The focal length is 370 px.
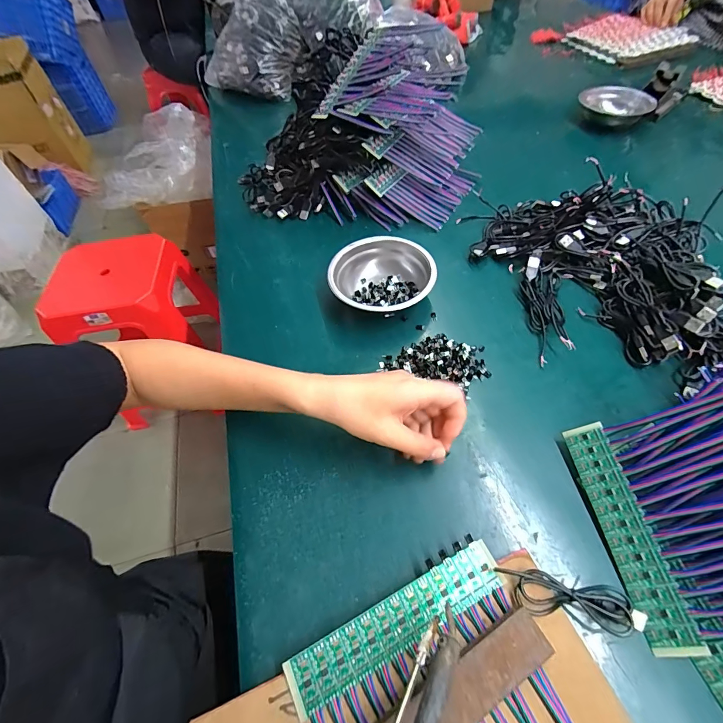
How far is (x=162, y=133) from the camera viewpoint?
160.2 cm

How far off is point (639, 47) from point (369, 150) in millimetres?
904

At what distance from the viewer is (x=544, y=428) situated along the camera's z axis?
360mm

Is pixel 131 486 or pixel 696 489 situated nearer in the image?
pixel 696 489

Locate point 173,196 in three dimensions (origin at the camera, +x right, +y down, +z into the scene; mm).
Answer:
(-676, -595, 1337)

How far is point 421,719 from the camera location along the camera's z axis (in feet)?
0.613

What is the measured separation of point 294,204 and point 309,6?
21.08 inches

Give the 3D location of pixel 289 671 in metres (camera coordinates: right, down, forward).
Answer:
(-0.047, 0.207, 0.248)

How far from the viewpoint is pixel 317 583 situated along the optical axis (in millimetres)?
295

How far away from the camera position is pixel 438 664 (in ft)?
0.679

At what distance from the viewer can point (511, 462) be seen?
0.344 m

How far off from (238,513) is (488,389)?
0.888 feet

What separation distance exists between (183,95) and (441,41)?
188.1cm

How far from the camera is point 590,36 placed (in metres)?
0.969

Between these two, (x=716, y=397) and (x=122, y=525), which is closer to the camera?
(x=716, y=397)

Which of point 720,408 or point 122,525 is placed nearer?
point 720,408

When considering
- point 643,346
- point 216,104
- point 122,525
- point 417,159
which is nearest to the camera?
point 643,346

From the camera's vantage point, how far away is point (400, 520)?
317 mm

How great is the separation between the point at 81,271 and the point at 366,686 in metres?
1.126

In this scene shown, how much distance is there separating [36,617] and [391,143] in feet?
2.060

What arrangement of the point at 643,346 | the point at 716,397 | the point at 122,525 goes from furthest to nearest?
the point at 122,525, the point at 643,346, the point at 716,397

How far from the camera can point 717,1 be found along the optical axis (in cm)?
94.2

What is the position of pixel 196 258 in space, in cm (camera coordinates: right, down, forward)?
(-68.6, -43.1, 154.7)
